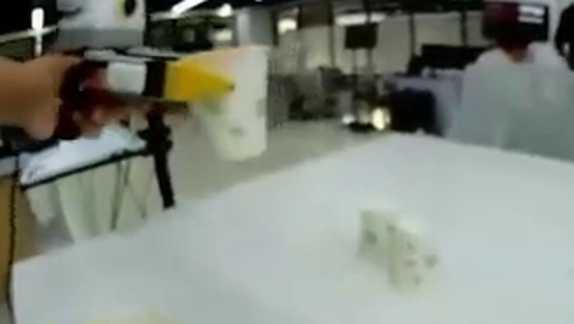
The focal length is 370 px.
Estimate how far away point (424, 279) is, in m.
0.427
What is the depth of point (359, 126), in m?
5.440
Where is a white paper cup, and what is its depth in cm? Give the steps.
Location: (235, 119)
Endpoints: (229, 160), (231, 49)
Size in the image = √((231 - 229)² + (160 - 49)²) = 111 px
Real size ≈ 8.2 cm
Distance = focal length × real size / size in the image = 370 × 8.2 / 111 = 27.3 cm
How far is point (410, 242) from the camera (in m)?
0.414
